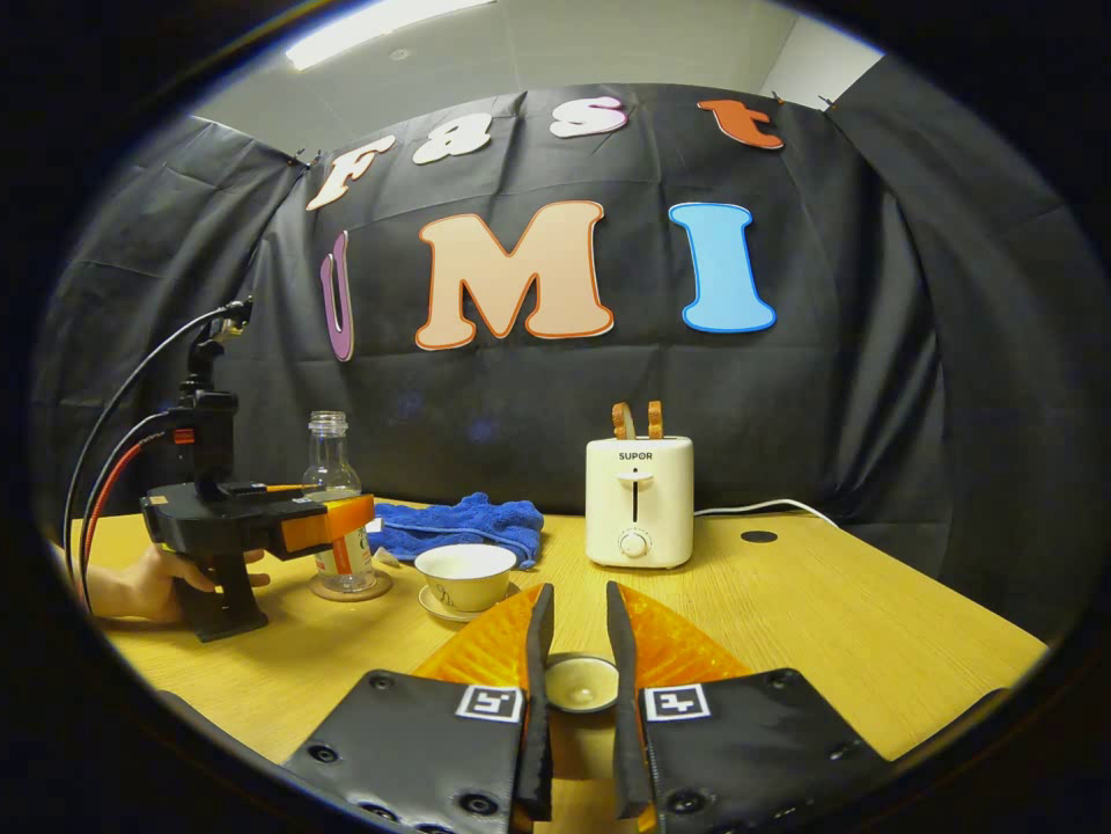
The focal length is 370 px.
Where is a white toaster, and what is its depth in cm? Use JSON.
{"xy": [642, 470], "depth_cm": 39.5}
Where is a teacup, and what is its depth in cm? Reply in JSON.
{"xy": [462, 569], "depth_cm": 30.3}
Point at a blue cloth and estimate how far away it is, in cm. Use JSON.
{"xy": [472, 522], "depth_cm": 43.4}
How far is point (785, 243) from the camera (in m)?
0.541
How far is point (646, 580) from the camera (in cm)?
37.6
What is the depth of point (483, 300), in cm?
62.7
